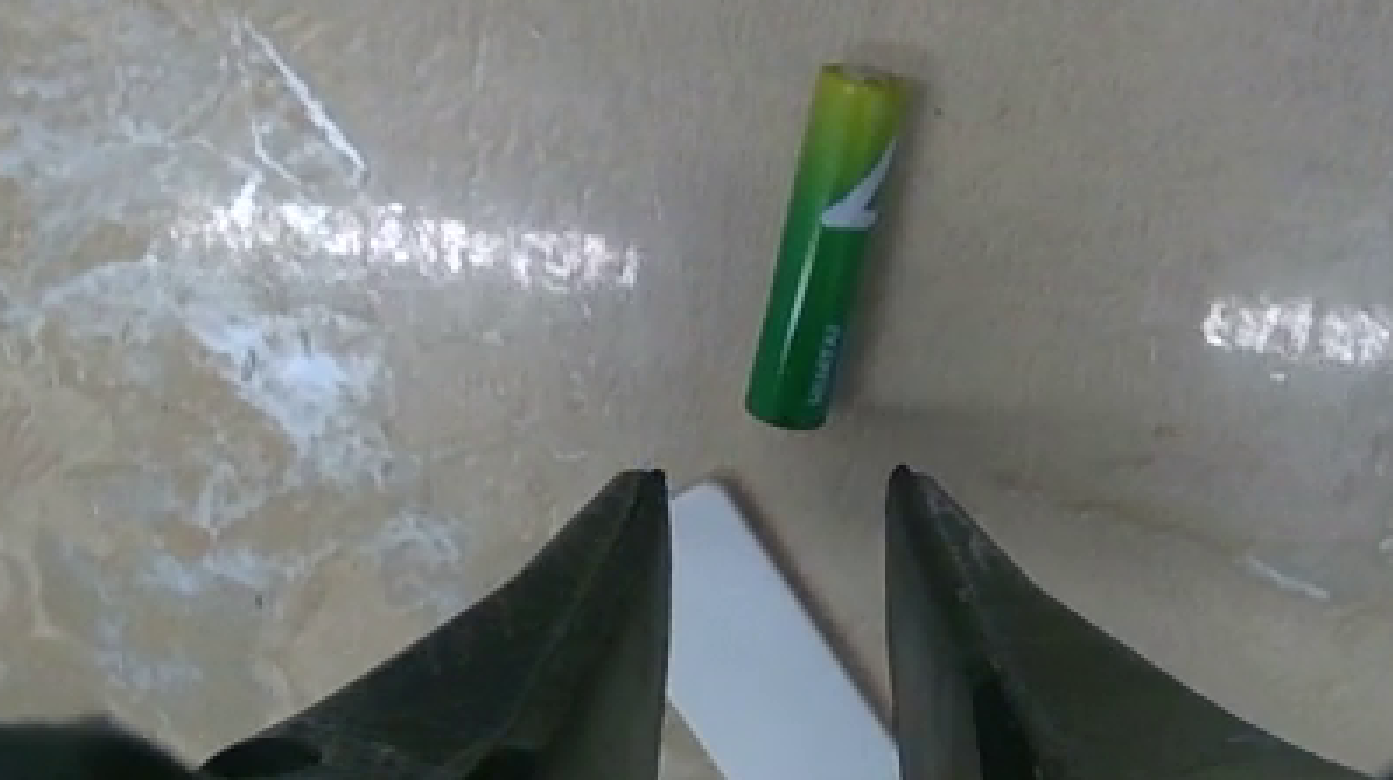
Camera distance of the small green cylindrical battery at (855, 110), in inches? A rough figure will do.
Approximately 6 in.

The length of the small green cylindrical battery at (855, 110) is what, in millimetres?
That's around 44 mm.

